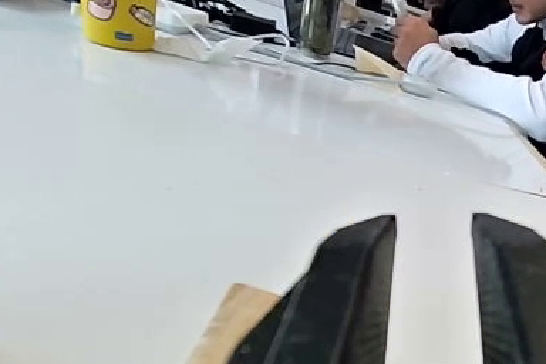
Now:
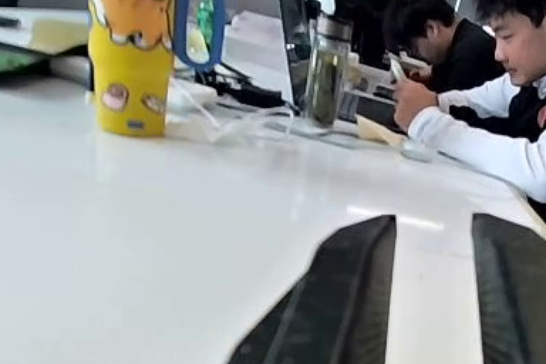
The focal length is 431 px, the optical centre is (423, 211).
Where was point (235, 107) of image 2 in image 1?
[227, 32]
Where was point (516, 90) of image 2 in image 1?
[521, 31]
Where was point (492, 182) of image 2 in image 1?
[493, 119]
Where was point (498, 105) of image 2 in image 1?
[500, 49]
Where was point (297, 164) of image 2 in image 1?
[293, 92]
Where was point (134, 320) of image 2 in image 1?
[128, 206]
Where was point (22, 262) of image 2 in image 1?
[9, 148]
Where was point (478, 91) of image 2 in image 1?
[480, 34]
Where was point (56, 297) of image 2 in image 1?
[46, 180]
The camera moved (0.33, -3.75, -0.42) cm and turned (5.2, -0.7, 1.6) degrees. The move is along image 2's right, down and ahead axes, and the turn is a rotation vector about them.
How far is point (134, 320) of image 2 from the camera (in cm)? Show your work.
Match in image 1: (128, 206)
Lens distortion: small
With the camera's turn undone = (128, 206) rotated by (-5.2, 0.7, -1.6) degrees = (135, 253)
Disparity in y = 253 - 320 = -67 px
Pixels from centre = 253 - 211 = 42 px
Depth = (focal length * move down - pixels from centre * move ahead) / disparity = (431 * (-3.75) - 42 * (-0.42)) / (-67) = (-1616.25 - (-17.64)) / (-67) = -1598.61 / (-67) = 23.9 cm
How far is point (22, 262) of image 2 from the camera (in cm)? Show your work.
Match in image 1: (9, 148)
Lens distortion: small
With the camera's turn undone = (9, 148) rotated by (-5.2, 0.7, -1.6) degrees = (21, 199)
Disparity in y = 199 - 262 = -63 px
Pixels from centre = 199 - 211 = -12 px
Depth = (focal length * move down - pixels from centre * move ahead) / disparity = (431 * (-3.75) - (-12) * (-0.42)) / (-63) = (-1616.25 - 5.04) / (-63) = -1621.29 / (-63) = 25.7 cm
